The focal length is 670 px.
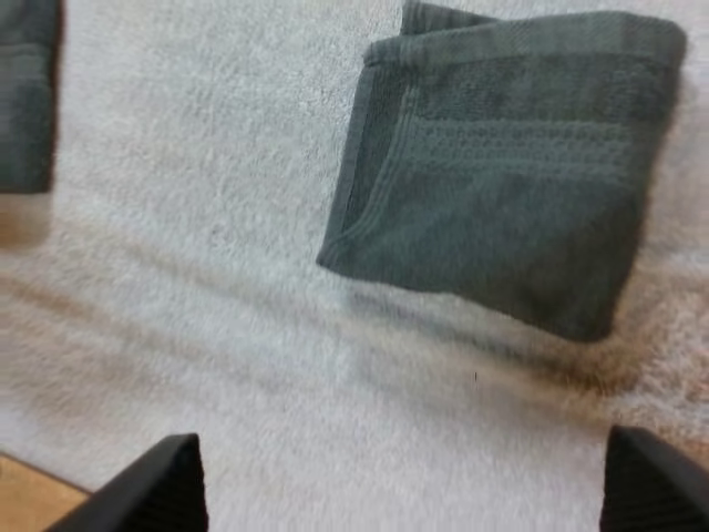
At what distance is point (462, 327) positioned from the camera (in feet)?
1.044

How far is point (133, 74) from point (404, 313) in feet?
0.704

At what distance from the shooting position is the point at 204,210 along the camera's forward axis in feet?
1.237

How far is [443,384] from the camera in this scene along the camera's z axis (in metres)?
0.322

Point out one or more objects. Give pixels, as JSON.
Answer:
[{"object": "towel", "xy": [511, 166]}]

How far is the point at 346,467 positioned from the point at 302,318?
0.260ft

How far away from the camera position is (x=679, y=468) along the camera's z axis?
91 mm

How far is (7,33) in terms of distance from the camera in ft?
1.316

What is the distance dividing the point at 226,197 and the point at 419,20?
14.1 centimetres

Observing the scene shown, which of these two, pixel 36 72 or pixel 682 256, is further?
pixel 36 72

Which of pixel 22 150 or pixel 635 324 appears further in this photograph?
pixel 22 150

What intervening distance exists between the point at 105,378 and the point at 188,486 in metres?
0.314

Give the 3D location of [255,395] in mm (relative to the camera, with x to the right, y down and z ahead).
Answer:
(-58, 64, 363)

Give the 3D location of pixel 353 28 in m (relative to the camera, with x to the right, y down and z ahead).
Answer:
(-0.004, -0.128, 0.349)

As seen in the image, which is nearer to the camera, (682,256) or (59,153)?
(682,256)

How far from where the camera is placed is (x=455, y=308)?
321mm

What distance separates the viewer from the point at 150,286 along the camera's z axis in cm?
38.5

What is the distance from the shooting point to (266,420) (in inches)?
14.19
